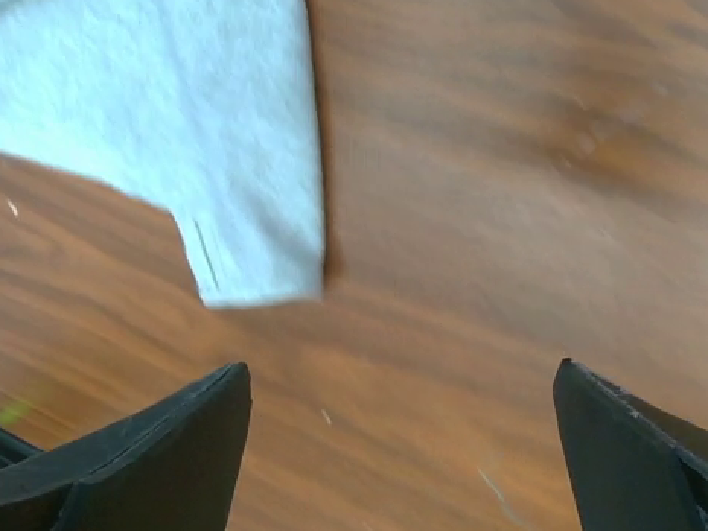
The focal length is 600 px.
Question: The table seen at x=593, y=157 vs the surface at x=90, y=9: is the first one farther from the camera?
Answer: No.

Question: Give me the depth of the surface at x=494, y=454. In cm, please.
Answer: Estimated at 27.3 centimeters.

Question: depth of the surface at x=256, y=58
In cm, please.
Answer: About 23.9 centimeters from the camera.

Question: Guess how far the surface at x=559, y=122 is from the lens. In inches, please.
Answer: 8.0 inches or so.

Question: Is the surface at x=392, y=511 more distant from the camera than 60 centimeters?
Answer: No.

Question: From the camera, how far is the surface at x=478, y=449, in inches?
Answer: Around 10.8 inches.

